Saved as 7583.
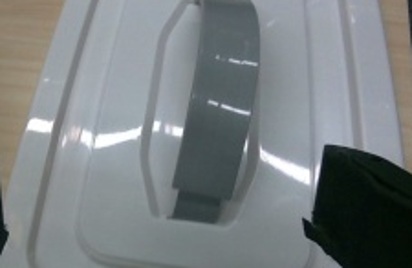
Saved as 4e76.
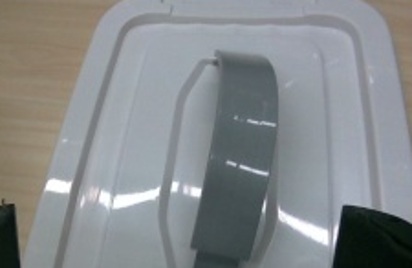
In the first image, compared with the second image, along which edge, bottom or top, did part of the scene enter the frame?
bottom

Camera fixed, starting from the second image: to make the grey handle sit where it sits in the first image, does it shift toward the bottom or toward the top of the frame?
toward the top

